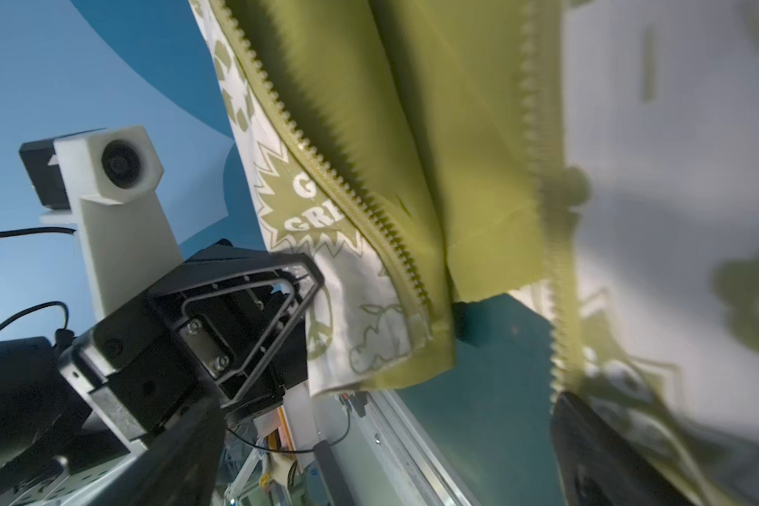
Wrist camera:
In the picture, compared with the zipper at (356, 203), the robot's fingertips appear lower.
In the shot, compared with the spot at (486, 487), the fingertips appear higher.
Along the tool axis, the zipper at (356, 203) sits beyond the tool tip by 5.2 centimetres.
